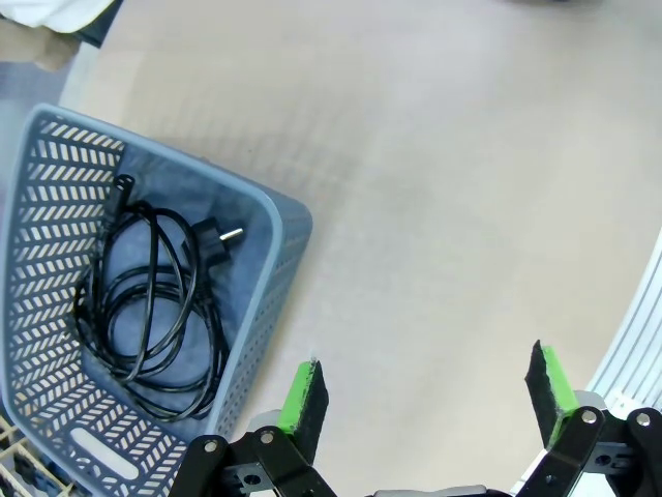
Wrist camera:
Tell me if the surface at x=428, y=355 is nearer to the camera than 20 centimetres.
Nope
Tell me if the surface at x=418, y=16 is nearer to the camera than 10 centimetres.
Nope
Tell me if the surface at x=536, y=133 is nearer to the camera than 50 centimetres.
Yep
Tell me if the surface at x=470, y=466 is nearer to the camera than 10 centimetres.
Nope
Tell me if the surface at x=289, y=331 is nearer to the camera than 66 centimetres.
Yep
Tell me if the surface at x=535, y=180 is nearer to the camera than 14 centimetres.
Nope
